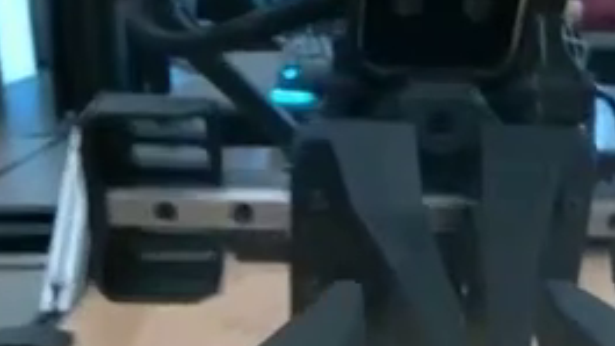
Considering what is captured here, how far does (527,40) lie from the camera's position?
8.10 inches

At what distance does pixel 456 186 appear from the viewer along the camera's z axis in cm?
19.9

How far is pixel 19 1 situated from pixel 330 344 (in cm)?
580.5

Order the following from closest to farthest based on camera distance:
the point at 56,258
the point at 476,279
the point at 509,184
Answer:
the point at 476,279 → the point at 509,184 → the point at 56,258

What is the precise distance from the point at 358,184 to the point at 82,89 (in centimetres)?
46.5

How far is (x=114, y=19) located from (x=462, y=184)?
0.45m

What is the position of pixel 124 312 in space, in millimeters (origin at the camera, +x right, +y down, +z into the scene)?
(-121, 94, 519)

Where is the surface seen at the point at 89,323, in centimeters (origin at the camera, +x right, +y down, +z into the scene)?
(-14.0, 9.8, 50.5)

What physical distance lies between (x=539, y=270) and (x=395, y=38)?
80 mm

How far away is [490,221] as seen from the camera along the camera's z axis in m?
0.16

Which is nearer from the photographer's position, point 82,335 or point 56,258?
point 82,335

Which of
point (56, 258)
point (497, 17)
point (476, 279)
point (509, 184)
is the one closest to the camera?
point (476, 279)

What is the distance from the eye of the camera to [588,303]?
93 millimetres

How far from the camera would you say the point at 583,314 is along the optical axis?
89 mm

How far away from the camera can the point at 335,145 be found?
0.18 meters

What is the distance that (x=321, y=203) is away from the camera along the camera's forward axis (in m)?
0.18

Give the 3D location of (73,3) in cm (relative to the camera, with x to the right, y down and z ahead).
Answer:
(-17.1, -12.6, 58.0)

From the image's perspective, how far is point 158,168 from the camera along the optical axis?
209 mm

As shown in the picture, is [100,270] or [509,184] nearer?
[509,184]

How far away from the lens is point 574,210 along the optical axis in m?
0.18

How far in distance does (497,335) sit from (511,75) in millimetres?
96
